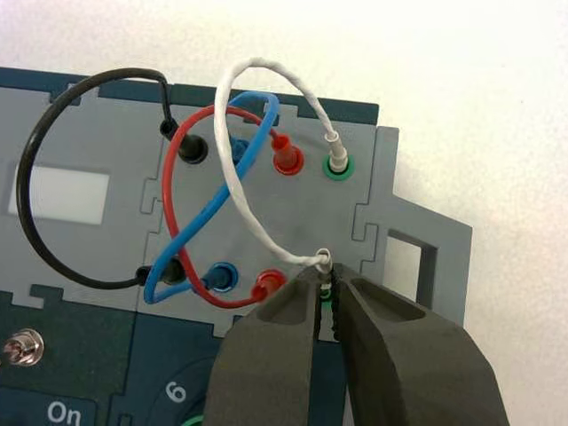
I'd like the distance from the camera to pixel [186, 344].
Approximately 6.7 inches.
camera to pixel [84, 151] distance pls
It's about 7.3 inches away.
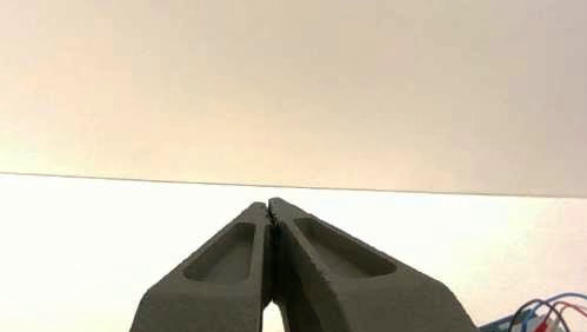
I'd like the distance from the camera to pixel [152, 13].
Approximately 22.5 inches.
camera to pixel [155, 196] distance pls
It's about 27.2 inches away.
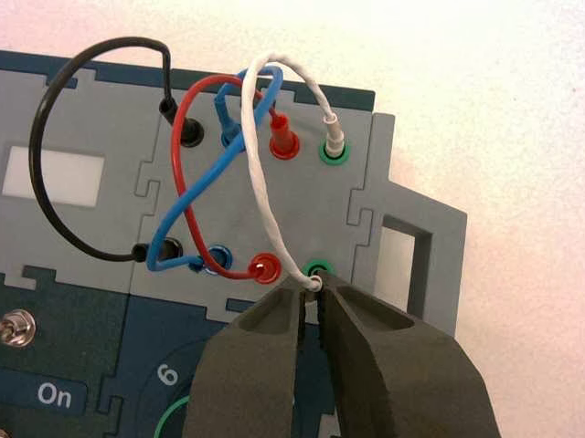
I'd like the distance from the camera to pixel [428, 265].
Approximately 6.7 inches.
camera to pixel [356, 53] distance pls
It's about 10.6 inches away.
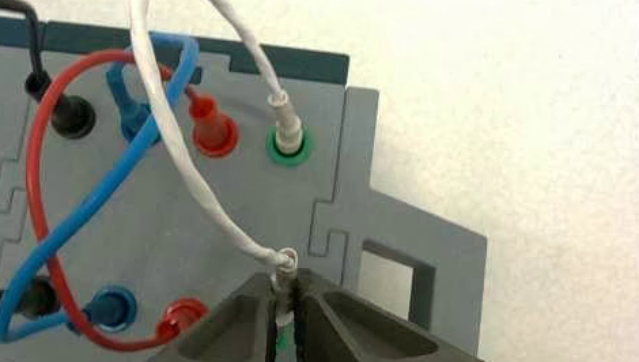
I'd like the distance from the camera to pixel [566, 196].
Approximately 10.6 inches.
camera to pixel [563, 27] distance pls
It's about 11.0 inches away.
